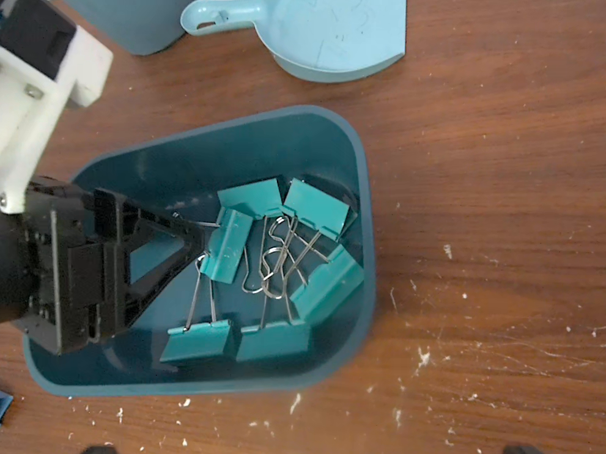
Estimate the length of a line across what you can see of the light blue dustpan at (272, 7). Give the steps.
Real span ≈ 20.5 cm
Edges: (185, 7), (406, 7)
Span in pixels = 406 - 185 = 221 px
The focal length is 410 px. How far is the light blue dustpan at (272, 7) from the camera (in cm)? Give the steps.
Depth = focal length × real span / span in pixels = 410 × 20.5 / 221 = 38.0 cm
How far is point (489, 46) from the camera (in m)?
0.320
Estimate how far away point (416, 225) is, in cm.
29.0
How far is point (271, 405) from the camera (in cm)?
28.2
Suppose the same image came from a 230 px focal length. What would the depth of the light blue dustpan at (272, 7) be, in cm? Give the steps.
Depth = focal length × real span / span in pixels = 230 × 20.5 / 221 = 21.3 cm
